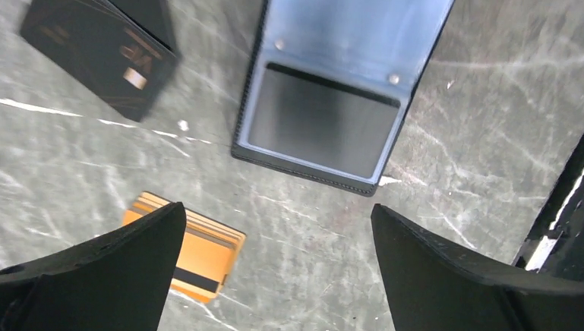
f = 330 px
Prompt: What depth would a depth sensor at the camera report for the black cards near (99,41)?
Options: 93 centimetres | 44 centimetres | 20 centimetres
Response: 20 centimetres

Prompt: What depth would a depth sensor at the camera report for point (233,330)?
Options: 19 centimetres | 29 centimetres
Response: 29 centimetres

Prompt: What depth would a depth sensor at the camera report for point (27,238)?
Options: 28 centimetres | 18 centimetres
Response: 28 centimetres

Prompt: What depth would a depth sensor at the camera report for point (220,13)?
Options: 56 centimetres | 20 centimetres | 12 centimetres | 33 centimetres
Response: 20 centimetres

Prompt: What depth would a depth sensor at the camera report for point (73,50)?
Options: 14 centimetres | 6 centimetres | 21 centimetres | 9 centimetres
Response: 21 centimetres

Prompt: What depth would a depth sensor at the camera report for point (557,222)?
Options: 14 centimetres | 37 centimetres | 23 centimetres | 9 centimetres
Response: 23 centimetres

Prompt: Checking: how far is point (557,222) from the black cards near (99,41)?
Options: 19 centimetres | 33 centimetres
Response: 33 centimetres

